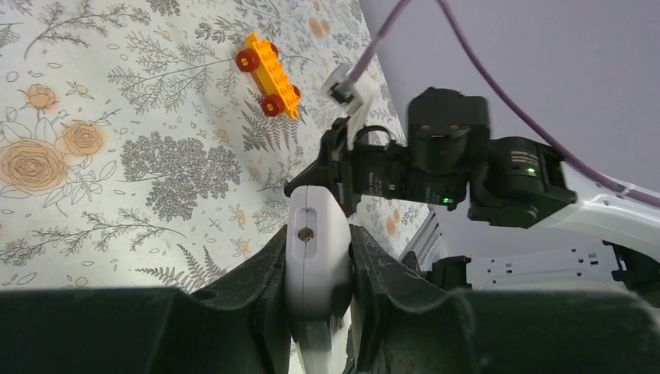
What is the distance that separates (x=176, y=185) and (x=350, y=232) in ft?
0.842

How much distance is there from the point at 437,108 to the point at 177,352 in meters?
0.276

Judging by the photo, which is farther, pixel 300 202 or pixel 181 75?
pixel 181 75

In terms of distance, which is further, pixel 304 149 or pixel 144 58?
pixel 304 149

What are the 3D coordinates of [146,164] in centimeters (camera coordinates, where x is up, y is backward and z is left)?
(2.4, -31.1, 17.3)

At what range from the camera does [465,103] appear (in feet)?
0.907

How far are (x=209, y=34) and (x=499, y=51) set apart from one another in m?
0.601

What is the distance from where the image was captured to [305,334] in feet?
0.345

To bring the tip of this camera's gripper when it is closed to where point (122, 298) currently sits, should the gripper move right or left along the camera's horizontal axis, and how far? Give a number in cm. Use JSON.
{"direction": "left", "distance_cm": 1.9}

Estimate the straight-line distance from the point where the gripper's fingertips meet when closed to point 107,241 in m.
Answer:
0.221

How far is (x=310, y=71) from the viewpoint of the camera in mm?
566

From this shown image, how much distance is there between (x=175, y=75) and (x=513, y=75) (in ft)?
2.201

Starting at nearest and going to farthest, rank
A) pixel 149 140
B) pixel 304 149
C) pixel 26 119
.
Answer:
1. pixel 26 119
2. pixel 149 140
3. pixel 304 149

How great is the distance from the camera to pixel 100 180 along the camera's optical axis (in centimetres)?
27.7

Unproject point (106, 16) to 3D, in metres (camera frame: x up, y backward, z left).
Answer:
(0.162, -0.309, 0.211)

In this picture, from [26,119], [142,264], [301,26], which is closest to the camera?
[26,119]

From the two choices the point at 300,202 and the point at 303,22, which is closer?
the point at 300,202

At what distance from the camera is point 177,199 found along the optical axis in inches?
12.93

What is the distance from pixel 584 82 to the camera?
0.655m

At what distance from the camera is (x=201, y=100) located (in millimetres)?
377

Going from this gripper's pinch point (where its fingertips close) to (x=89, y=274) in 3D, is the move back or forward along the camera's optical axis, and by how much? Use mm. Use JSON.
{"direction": "forward", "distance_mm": 109}

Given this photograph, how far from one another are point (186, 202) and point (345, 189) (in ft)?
0.535

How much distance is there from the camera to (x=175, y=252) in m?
0.316

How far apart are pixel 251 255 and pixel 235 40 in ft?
0.918

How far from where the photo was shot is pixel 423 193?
0.337 m

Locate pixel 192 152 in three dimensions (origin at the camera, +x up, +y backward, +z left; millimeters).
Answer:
(40, -353, 147)

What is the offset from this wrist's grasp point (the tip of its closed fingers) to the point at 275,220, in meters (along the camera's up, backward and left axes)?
(-0.019, -0.281, 0.069)
